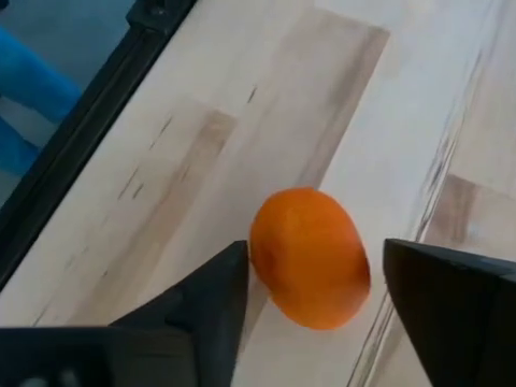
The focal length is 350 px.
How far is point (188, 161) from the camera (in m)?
0.146
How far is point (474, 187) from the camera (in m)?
0.137
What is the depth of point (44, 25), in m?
1.088
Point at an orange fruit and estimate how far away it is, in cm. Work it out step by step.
Location: (311, 258)
Endpoints: (284, 191), (334, 328)
Span in the image = sqrt((334 - 284)^2 + (328 - 191)^2) = 146 px
Actual span: about 4.4 cm
Depth = focal length * actual span / span in the image = 350 * 4.4 / 146 = 10.5 cm
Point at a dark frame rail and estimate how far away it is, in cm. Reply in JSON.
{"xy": [66, 161], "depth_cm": 14.7}
